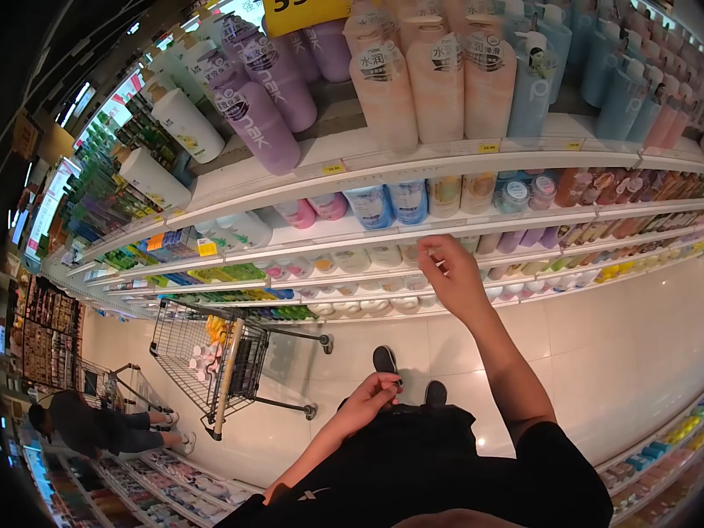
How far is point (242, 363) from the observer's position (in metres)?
1.183

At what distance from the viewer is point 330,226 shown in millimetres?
772

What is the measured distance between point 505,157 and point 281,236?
0.650 metres

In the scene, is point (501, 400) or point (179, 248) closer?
point (501, 400)

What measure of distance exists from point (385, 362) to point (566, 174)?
1.445 m

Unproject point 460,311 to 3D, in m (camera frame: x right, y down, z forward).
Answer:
(0.169, 0.076, 0.397)

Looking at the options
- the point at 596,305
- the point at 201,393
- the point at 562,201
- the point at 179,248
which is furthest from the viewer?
the point at 596,305

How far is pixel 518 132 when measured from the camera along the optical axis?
388mm

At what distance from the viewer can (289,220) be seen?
2.473 ft

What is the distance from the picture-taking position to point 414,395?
1.559 meters

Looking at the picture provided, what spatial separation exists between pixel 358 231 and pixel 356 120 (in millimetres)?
303

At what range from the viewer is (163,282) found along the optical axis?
1.294m

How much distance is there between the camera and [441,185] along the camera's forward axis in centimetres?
59.0

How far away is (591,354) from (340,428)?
1913 mm

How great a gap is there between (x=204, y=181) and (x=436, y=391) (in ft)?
5.407

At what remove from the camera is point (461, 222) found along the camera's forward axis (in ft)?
2.145

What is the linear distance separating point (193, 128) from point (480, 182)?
680 millimetres

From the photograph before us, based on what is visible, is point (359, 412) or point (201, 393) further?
point (201, 393)

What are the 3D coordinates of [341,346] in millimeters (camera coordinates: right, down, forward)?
(-78, 583, 1859)

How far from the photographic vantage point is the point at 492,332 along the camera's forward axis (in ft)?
1.248

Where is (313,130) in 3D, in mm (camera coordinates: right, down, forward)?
(-85, -280, 518)

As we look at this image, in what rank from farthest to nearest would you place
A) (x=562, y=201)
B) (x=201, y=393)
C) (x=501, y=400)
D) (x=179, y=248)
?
1. (x=201, y=393)
2. (x=179, y=248)
3. (x=562, y=201)
4. (x=501, y=400)

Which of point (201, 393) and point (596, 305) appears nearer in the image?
point (201, 393)
